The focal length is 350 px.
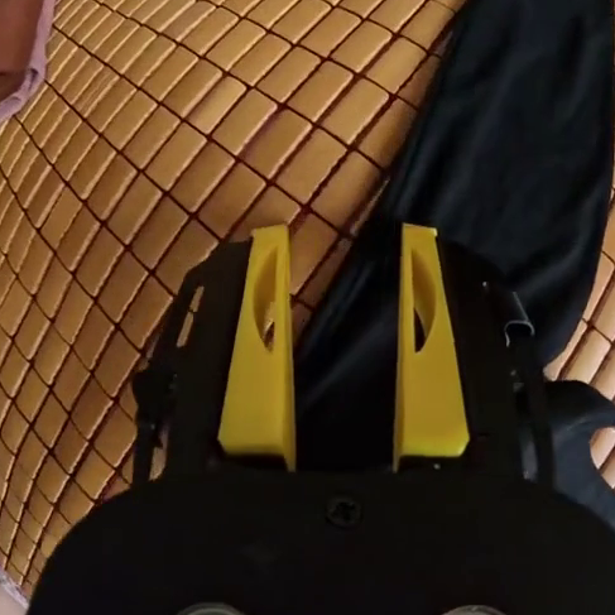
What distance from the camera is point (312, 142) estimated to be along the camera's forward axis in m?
0.184

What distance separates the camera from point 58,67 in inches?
8.53

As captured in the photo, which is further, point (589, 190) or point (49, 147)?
point (49, 147)

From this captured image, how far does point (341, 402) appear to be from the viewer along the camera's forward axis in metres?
0.179

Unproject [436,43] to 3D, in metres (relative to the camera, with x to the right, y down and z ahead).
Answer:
(0.079, -0.162, 0.168)

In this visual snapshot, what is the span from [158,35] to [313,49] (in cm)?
12.6

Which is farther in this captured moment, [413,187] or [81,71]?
[81,71]

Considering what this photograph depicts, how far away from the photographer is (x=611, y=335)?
164 millimetres

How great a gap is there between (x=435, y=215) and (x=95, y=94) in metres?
0.257

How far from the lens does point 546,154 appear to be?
0.159 m

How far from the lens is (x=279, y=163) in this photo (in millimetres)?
187

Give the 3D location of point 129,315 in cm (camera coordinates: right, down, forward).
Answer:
(-10.9, 0.8, 20.6)

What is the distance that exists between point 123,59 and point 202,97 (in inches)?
3.53

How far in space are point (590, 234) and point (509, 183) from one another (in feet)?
0.192

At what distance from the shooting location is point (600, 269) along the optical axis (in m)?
0.163

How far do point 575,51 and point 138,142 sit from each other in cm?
30.7

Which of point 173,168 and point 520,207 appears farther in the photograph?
point 173,168

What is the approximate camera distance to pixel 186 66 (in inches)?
7.70

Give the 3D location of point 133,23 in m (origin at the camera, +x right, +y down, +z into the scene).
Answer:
(-0.149, -0.214, 0.203)

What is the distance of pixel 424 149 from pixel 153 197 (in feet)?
0.535

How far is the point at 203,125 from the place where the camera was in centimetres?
19.4
